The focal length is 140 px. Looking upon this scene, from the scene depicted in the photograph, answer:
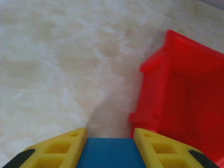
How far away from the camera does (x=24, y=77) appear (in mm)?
203

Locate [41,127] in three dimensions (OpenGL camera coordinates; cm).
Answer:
(-9.6, -6.0, -19.2)

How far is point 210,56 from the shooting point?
205 mm

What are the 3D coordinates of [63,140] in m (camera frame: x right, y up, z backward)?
(-0.024, -0.029, -0.072)

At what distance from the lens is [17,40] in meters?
0.214

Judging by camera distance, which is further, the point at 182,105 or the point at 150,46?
the point at 150,46

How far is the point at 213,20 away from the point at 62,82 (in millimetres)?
395

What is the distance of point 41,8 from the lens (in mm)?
238

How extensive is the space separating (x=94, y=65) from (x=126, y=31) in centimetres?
10.1

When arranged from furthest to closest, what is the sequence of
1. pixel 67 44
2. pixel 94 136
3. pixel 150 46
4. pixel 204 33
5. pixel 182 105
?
pixel 204 33 → pixel 150 46 → pixel 182 105 → pixel 67 44 → pixel 94 136

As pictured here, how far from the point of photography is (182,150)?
63 mm

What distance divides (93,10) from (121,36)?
0.074 meters

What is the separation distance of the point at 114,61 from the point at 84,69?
0.056 metres

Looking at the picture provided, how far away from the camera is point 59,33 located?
0.235m

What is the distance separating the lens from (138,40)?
27.1cm

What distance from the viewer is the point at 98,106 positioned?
219 millimetres

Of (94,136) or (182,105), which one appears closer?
(94,136)
